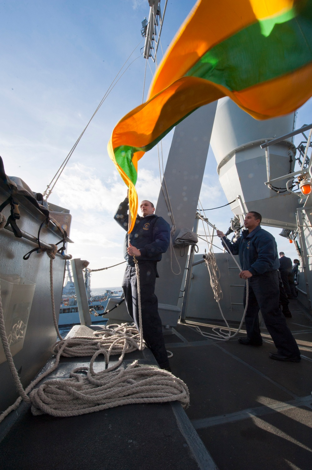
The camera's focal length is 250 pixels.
Between the thick rope coil seen at (x=108, y=391) and the sailor holding rope seen at (x=146, y=259), the one that would be longer end to end is the sailor holding rope.
The camera sees the thick rope coil seen at (x=108, y=391) at a depth of 1.5 m.
End to end, the black trousers seen at (x=146, y=308) spans about 1.0 m.
A straight line from the black trousers seen at (x=146, y=308) to the white rope hanging loop seen at (x=218, y=295) would be 2.1 m long.
The overall length of the white rope hanging loop works out to 2.2 m.
Taking depth into account, the sailor holding rope seen at (x=146, y=259) and the thick rope coil seen at (x=108, y=391) are 1.3 m apart.
